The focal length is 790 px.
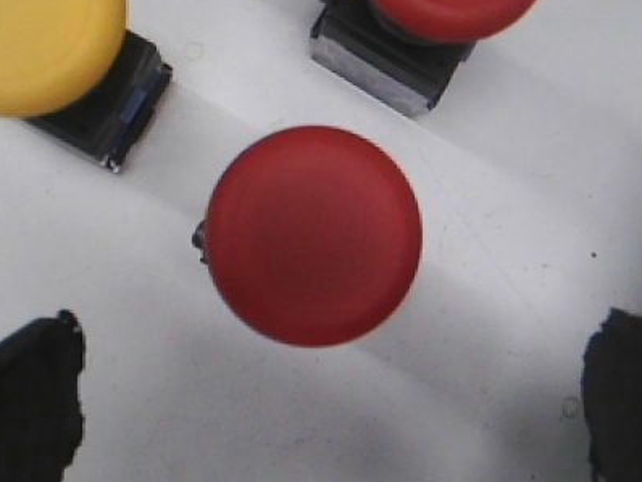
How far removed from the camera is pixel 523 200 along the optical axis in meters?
0.22

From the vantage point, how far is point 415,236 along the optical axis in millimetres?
140

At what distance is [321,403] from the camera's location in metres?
0.21

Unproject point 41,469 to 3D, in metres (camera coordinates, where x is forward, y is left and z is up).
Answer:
(0.101, 0.034, -0.028)

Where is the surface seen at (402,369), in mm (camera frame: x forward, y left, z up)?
(213, -22, -34)

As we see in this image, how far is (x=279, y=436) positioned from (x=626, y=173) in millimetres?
120

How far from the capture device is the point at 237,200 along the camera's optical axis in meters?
0.14

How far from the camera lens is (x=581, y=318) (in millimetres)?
219

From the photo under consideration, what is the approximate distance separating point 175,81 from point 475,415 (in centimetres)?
12.0

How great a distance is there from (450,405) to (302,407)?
1.56 inches

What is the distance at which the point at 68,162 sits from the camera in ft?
0.68

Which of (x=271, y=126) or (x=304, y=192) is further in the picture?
(x=271, y=126)

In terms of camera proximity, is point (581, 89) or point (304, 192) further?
point (581, 89)

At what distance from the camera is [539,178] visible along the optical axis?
21.9 cm

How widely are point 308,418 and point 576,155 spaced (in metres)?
0.10

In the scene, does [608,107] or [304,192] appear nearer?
[304,192]

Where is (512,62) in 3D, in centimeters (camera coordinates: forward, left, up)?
(22.0, -5.4, 5.1)

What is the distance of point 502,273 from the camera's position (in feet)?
0.71

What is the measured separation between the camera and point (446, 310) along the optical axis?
0.21 meters

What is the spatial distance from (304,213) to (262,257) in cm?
1.0

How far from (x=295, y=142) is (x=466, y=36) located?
0.04 m
